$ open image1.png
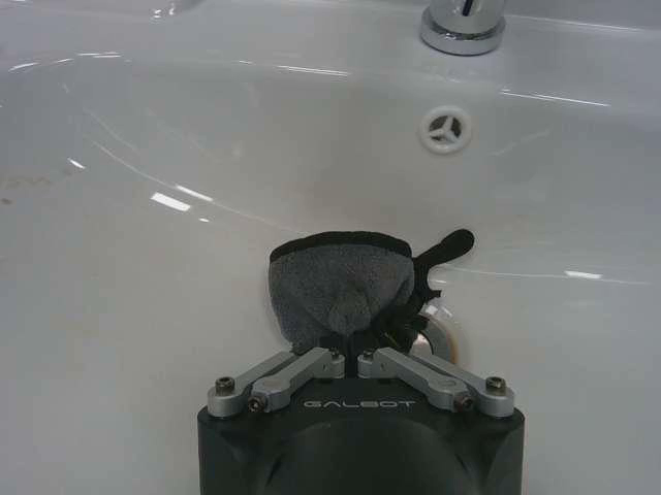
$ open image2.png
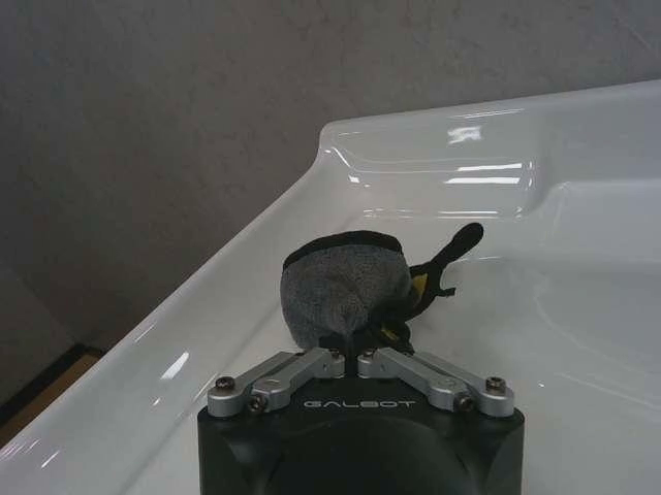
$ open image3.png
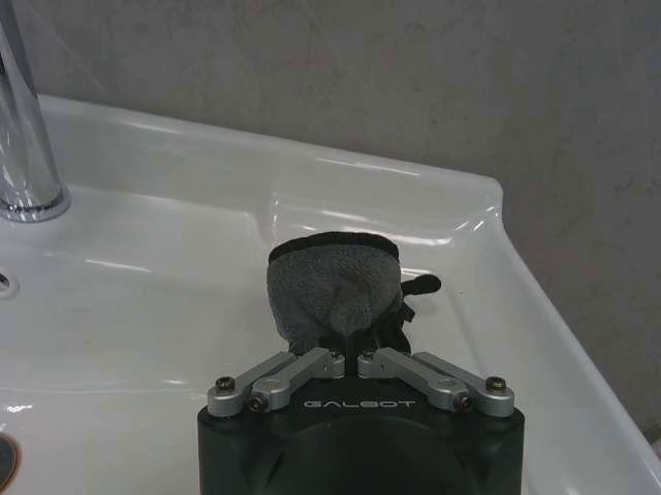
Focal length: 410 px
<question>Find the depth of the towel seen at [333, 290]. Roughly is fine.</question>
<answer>21cm.</answer>
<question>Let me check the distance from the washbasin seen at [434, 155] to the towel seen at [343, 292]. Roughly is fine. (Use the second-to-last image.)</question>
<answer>19cm.</answer>
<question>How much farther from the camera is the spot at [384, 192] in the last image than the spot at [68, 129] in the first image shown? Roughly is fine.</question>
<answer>12cm.</answer>
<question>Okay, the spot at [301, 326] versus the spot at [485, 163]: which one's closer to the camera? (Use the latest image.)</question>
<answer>The spot at [301, 326].</answer>
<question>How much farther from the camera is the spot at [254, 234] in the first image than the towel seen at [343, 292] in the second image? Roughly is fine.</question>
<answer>6cm.</answer>
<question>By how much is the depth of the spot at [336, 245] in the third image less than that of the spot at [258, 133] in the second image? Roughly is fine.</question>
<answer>28cm.</answer>
